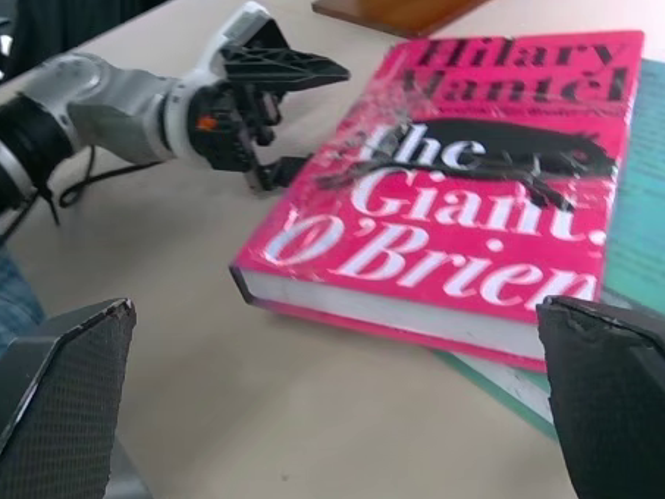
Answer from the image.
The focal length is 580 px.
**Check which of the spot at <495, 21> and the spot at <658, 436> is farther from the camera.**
The spot at <495, 21> is further.

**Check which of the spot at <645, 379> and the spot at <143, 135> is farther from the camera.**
The spot at <143, 135> is further.

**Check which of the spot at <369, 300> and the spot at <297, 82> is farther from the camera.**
The spot at <297, 82> is further.

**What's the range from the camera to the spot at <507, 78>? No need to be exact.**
Maybe 323 mm.

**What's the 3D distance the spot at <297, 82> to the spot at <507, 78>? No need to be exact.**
~116 mm

